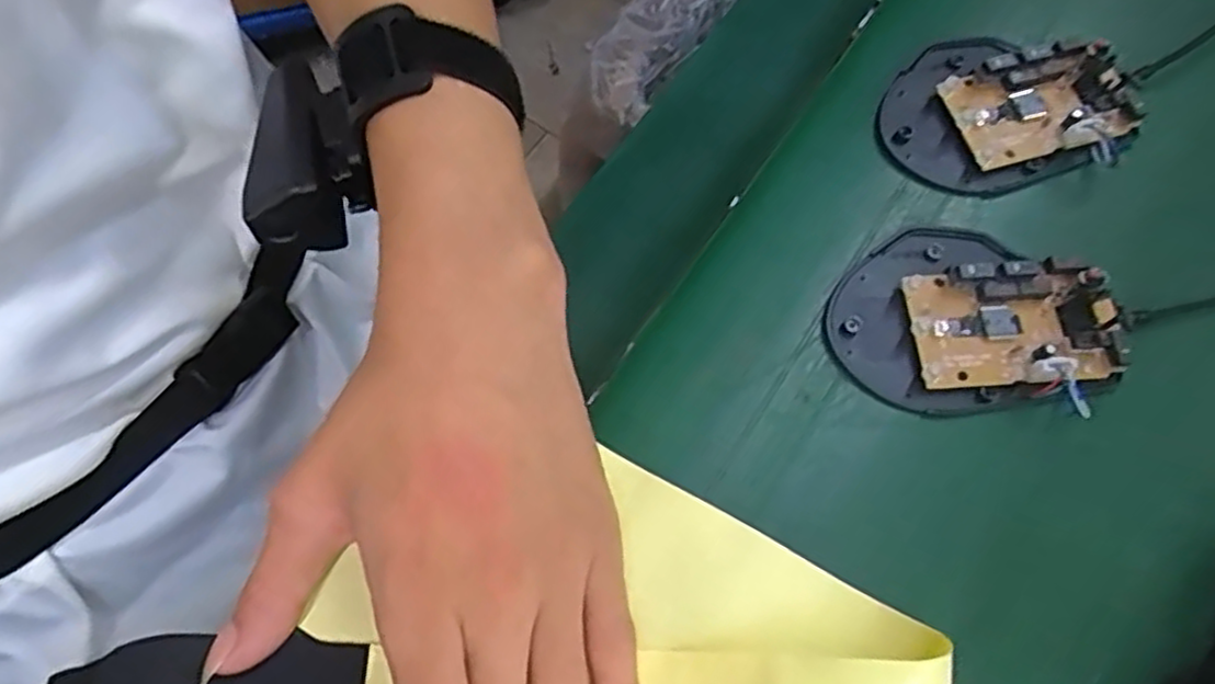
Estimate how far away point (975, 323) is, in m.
0.271
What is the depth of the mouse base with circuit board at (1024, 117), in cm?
31.5
